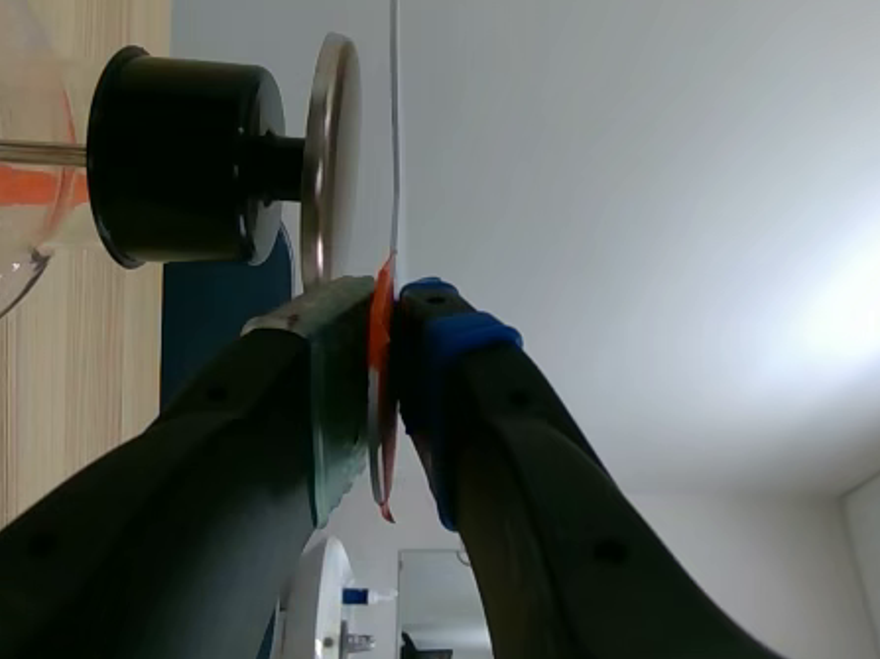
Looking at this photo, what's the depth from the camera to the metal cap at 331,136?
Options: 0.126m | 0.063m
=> 0.126m
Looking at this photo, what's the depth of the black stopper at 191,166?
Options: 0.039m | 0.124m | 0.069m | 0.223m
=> 0.124m
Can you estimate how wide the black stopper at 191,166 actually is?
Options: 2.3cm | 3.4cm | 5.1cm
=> 3.4cm
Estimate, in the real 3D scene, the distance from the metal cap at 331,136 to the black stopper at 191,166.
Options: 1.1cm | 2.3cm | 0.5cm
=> 2.3cm
